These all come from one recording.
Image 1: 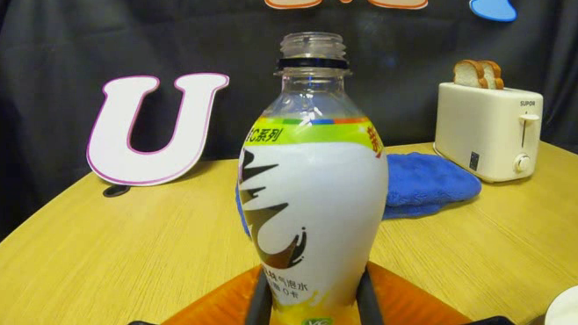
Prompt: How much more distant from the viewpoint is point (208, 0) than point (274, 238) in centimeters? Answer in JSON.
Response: {"result_cm": 36.3}

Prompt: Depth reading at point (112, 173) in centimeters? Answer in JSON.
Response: {"result_cm": 42.8}

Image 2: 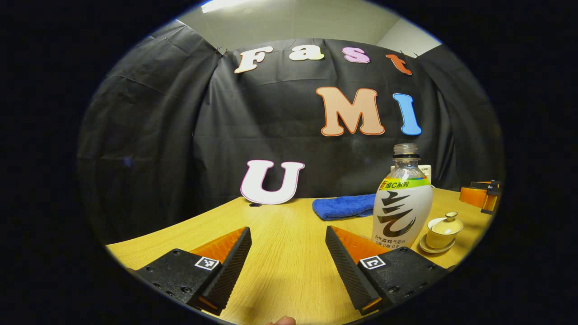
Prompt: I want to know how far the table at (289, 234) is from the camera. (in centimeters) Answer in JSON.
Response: {"result_cm": 32.5}

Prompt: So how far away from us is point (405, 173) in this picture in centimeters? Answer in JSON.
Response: {"result_cm": 10.4}

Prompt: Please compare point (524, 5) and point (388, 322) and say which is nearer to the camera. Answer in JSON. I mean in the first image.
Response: {"result": "point (388, 322)"}

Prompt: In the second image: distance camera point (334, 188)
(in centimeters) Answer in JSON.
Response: {"result_cm": 69.9}

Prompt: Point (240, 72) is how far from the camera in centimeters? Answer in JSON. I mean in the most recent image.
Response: {"result_cm": 78.0}

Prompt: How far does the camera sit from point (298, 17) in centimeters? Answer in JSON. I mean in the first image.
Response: {"result_cm": 47.8}

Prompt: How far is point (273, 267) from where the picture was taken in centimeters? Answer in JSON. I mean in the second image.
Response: {"result_cm": 18.8}

